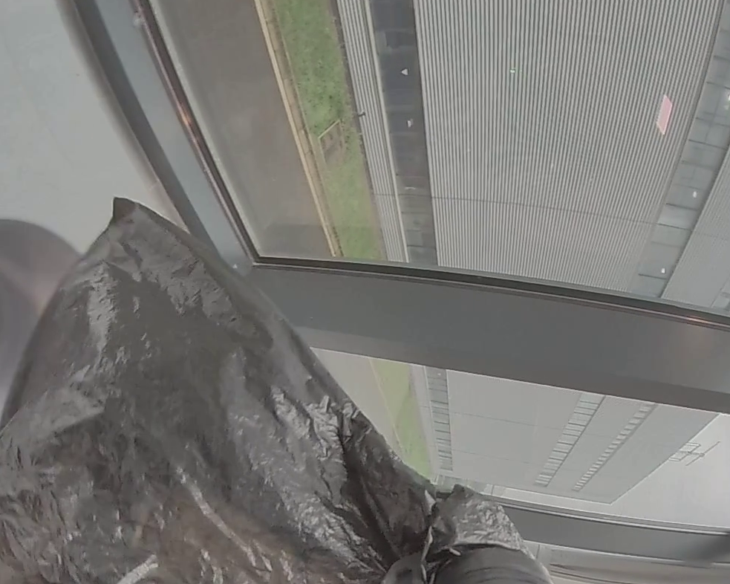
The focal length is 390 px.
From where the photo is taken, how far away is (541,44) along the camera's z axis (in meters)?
0.384

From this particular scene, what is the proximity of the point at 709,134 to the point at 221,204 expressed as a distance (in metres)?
0.778

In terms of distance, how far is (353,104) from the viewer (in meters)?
0.530

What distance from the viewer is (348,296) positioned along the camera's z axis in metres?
0.722

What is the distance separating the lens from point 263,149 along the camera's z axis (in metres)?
0.635

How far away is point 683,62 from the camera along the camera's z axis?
1.053 ft

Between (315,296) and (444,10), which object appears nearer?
(444,10)

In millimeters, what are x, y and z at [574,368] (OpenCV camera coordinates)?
(315, 110, 518)

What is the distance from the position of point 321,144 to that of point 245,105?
13.4 cm

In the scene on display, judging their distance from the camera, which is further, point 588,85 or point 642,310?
point 642,310

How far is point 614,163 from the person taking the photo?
17.48 inches

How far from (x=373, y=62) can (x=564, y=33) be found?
0.236m

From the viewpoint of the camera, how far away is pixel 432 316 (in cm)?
64.8

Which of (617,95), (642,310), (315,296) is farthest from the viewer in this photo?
(315,296)

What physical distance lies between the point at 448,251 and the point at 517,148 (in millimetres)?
226

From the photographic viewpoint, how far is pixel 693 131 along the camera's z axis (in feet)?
1.194

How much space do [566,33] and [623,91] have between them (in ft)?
0.319

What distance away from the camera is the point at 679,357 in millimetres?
473

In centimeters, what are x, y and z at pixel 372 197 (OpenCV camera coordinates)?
(1.0, -15.6, 64.1)

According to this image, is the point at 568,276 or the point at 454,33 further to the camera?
the point at 568,276

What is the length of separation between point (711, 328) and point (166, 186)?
0.955 m

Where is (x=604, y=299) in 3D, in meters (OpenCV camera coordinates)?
(0.402, 0.001, 0.577)

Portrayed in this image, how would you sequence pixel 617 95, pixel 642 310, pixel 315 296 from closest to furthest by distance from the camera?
1. pixel 617 95
2. pixel 642 310
3. pixel 315 296
